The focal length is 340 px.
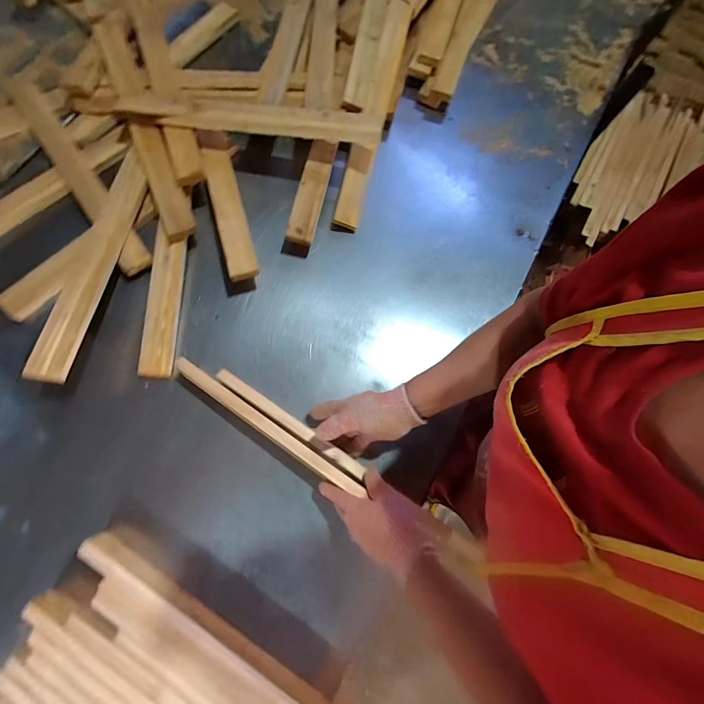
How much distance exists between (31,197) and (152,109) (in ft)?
0.979

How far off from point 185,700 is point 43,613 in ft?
0.742

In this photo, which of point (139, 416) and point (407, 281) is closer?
point (139, 416)

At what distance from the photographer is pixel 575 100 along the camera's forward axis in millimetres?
853

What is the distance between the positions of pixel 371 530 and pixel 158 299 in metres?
0.531

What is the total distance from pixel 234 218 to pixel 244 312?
0.599 feet

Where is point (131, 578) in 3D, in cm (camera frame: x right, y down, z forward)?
(-31.6, 32.6, 48.9)

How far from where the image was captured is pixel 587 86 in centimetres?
87.7

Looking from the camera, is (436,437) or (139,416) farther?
(436,437)

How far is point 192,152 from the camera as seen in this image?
0.662 metres

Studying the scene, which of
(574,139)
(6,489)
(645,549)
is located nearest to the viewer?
(645,549)

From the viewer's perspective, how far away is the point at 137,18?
0.799 meters

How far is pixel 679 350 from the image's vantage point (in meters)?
0.197

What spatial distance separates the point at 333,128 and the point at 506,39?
1.997 ft

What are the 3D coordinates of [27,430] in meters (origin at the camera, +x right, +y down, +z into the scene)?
(-0.556, 0.135, 0.585)

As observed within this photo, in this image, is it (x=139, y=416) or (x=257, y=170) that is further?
(x=257, y=170)

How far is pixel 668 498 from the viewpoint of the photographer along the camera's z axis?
181 millimetres

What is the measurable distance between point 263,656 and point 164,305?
0.585m

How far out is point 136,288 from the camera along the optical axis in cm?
65.7

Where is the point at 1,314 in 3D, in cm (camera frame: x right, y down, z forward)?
(-64.0, -6.9, 62.2)

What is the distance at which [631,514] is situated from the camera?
192 millimetres

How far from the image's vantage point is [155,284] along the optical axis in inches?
24.65

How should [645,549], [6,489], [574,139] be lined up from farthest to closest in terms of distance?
1. [574,139]
2. [6,489]
3. [645,549]
